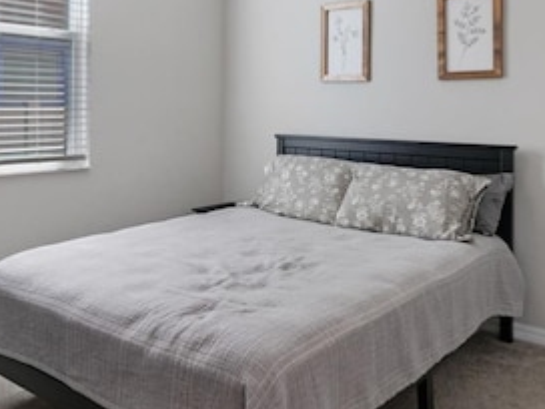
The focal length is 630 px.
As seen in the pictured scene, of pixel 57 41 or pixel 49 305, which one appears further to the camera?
pixel 57 41

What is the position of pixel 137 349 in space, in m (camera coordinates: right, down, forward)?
(-0.40, 0.42, 1.92)

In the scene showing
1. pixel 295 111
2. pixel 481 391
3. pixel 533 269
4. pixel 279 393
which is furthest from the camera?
pixel 295 111

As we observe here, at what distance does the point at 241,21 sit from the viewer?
14.4ft

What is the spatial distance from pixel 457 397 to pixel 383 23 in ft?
6.84

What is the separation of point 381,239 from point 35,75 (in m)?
2.09

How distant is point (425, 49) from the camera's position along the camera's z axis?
11.5 ft

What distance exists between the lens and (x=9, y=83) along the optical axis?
3315mm

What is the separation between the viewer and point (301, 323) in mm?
1938

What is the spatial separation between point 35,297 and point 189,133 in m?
2.26

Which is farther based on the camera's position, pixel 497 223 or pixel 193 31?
pixel 193 31

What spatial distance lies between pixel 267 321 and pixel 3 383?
148 centimetres

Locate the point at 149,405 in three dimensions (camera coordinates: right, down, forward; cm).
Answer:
(-35, 56, 188)

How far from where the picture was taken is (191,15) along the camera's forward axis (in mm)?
4218

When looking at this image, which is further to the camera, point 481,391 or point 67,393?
point 481,391

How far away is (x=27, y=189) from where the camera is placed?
3440 mm

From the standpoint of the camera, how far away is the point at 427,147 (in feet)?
11.6

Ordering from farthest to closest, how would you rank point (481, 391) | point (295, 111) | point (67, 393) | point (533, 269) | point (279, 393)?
point (295, 111) > point (533, 269) > point (481, 391) > point (67, 393) > point (279, 393)

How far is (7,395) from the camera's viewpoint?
2679 mm

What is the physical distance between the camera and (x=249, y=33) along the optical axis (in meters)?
4.35

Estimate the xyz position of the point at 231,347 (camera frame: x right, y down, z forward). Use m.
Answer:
(-0.11, 0.38, 1.78)

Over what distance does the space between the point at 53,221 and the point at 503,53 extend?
265cm

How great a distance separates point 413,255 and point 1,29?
2395 millimetres
